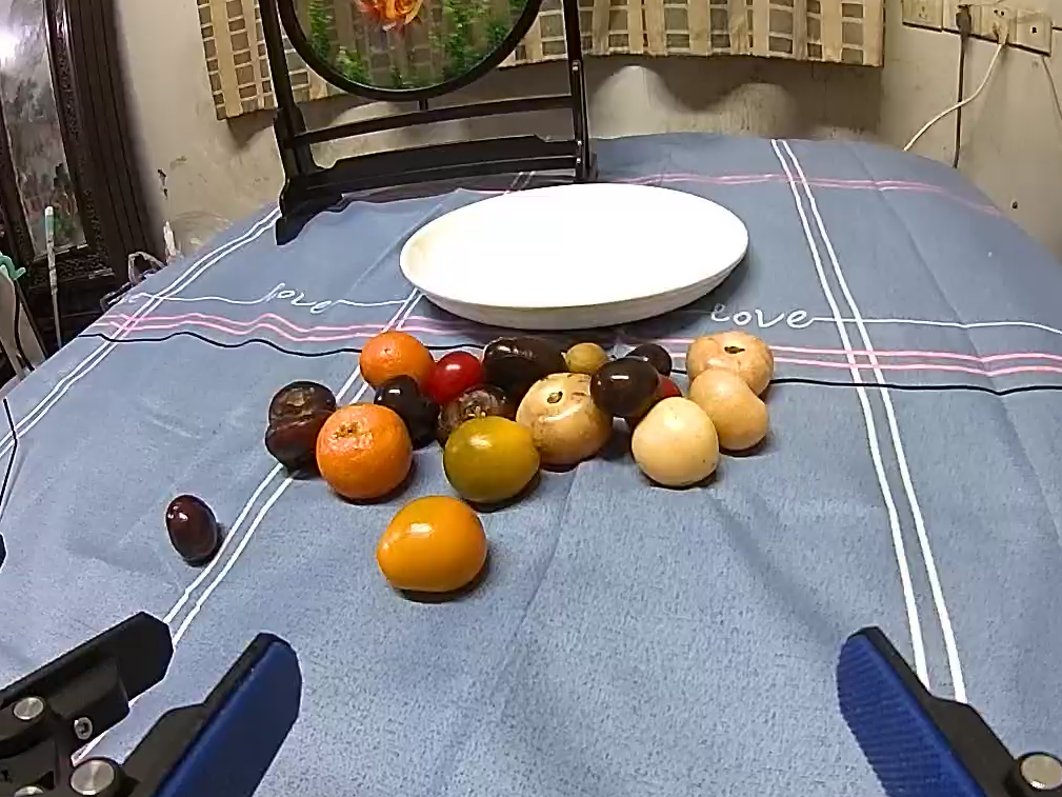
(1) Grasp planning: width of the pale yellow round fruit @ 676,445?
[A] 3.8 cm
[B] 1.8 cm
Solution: A
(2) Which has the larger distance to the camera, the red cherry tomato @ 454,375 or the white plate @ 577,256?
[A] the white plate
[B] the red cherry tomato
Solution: A
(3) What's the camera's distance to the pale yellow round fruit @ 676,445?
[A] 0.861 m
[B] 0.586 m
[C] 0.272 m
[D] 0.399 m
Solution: C
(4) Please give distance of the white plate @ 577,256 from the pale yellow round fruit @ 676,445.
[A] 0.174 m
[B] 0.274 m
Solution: B
